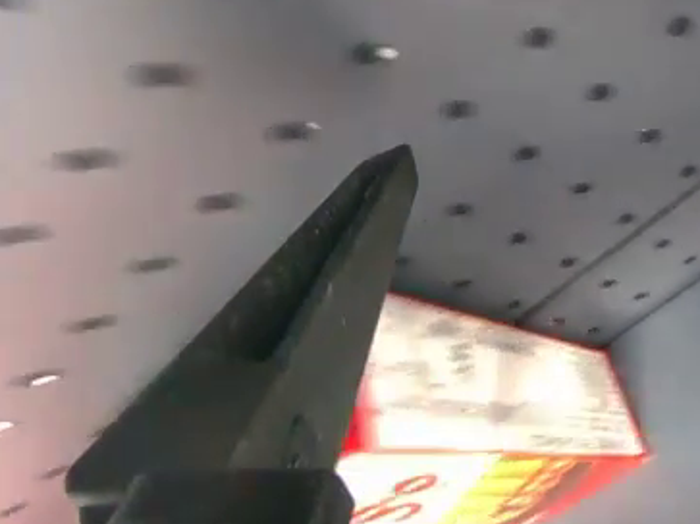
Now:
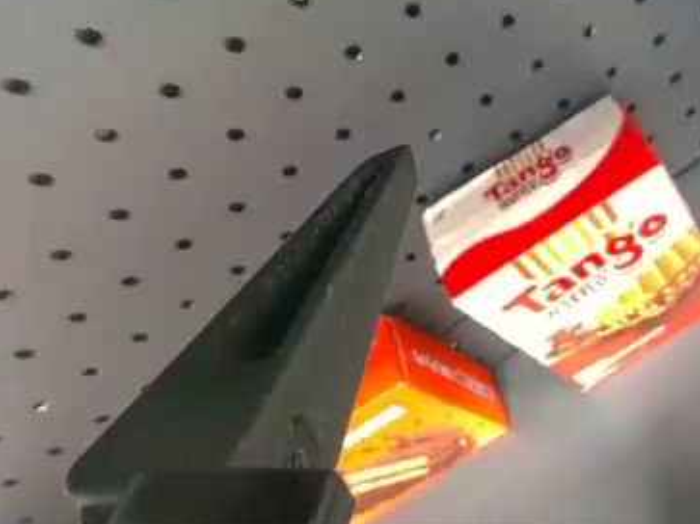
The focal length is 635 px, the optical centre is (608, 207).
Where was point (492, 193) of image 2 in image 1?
hidden
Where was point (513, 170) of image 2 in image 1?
hidden
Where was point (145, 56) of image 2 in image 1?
out of view
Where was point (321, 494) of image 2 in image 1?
on the gripper
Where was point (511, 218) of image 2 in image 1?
hidden
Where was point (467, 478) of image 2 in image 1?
out of view
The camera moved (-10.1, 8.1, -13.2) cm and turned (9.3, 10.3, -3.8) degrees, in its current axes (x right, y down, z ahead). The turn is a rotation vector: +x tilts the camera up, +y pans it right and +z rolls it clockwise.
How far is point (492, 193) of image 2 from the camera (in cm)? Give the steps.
Match in image 1: hidden, so can't triangulate
Depth by eye ≈ 25.9 cm
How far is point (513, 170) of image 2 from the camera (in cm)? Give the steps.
Match in image 1: hidden, so can't triangulate
Depth by eye ≈ 26.3 cm
